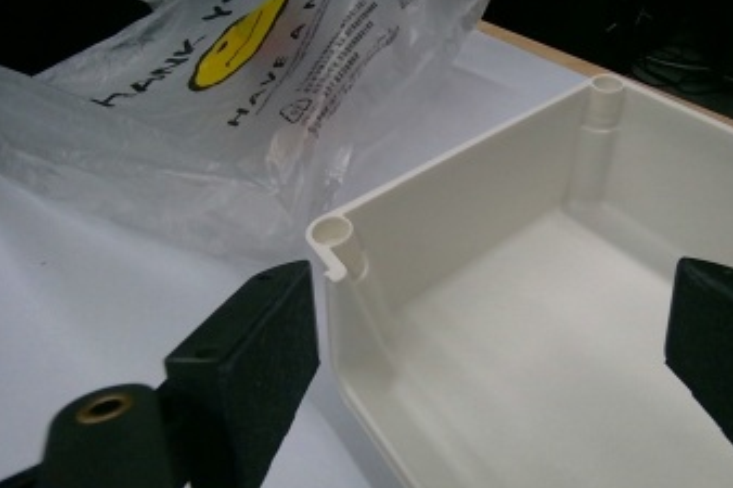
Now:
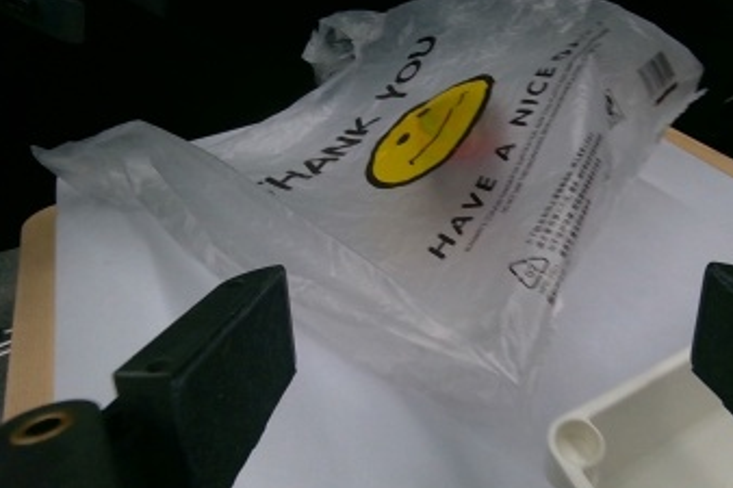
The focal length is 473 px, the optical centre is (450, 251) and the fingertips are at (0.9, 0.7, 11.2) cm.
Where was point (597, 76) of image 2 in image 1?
out of view
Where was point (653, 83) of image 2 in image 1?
out of view
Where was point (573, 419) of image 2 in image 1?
[329, 217]
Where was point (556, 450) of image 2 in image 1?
[311, 239]
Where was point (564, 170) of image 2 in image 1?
[335, 31]
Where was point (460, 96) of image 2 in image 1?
[273, 0]
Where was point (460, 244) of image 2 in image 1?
[252, 111]
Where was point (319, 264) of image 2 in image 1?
[114, 142]
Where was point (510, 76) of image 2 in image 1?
out of view
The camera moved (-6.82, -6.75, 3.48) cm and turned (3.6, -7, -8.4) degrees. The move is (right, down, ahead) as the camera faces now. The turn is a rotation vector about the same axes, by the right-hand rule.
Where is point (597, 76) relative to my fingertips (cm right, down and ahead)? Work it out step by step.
Same point in image 1: out of view, so can't triangulate
Depth ≈ 27.2 cm
Right of the camera = (x − centre x) × depth / focal length = (597 − 450) × 27.2 / 473 = 8.5 cm
Down from the camera = (y − centre y) × depth / focal length = (76 − 251) × 27.2 / 473 = -10.1 cm
Offset = (right, down, depth) − fingertips = (8.5, -10.1, 27.2) − (0.9, 0.7, 11.2) = (7.6, -10.8, 16.0) cm
Between the fingers? no
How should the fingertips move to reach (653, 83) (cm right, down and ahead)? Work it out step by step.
Same point in image 1: out of view, so can't triangulate
Depth ≈ 29.9 cm
Right of the camera ≈ 13.0 cm
Down from the camera ≈ -10.7 cm
Offset = (right, down, depth) − fingertips = (13.0, -10.7, 29.9) − (0.9, 0.7, 11.2) = (12.1, -11.4, 18.7) cm
Between the fingers? no
